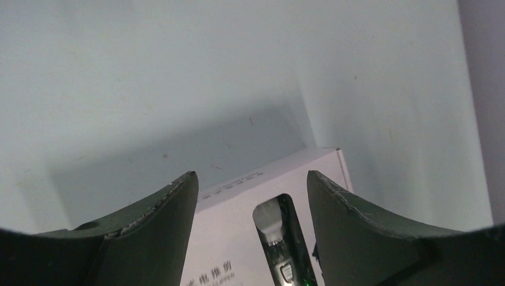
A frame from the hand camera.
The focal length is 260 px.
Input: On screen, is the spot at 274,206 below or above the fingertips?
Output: Below.
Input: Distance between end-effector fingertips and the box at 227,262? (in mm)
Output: 116 millimetres.
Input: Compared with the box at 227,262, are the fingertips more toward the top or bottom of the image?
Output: Top.
